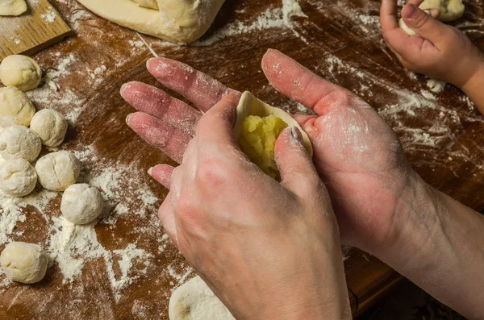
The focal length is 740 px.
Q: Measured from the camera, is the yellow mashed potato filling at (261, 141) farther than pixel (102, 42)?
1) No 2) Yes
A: 1
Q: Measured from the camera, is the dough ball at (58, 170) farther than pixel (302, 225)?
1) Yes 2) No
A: 1
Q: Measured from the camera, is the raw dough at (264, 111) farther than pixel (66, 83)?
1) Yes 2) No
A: 2
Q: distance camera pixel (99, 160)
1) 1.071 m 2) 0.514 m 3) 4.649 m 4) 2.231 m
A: 2
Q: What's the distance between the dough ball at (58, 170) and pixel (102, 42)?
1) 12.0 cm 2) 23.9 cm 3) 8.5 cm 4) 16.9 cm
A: 1
